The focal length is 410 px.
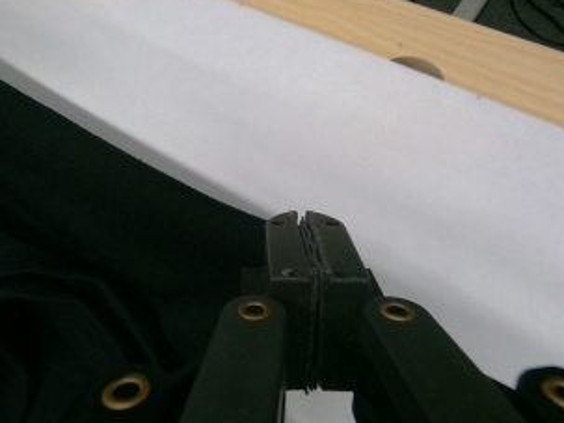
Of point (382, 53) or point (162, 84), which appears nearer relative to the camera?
point (162, 84)

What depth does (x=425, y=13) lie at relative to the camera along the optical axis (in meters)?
0.35

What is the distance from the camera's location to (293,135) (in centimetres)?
26.7

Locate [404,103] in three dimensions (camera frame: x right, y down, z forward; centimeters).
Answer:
(8.2, -7.3, 27.8)

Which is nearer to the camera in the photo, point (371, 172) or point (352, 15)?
point (371, 172)

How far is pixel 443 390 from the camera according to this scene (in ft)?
0.17

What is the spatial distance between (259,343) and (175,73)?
10.91 inches

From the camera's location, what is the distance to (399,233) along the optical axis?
23.2 centimetres

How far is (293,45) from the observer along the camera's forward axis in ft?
1.01

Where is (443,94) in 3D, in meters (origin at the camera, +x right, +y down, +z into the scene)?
(0.110, -0.080, 0.281)

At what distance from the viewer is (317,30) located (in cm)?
34.8

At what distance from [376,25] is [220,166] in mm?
200

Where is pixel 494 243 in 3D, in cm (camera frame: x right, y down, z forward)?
(11.6, 1.7, 22.7)

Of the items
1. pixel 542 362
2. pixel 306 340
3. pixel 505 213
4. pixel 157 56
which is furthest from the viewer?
pixel 157 56

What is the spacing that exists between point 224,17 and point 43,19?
6.21 inches

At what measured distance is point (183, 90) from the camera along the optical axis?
289 mm

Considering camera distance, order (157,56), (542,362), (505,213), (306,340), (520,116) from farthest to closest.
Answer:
(157,56) > (520,116) > (505,213) > (542,362) > (306,340)

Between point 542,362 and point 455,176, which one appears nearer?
point 542,362

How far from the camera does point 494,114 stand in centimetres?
27.1

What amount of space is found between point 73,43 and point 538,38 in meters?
1.41

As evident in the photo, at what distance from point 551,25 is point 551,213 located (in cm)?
139.9

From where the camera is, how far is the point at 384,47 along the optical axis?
337mm

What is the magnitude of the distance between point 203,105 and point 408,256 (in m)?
0.17
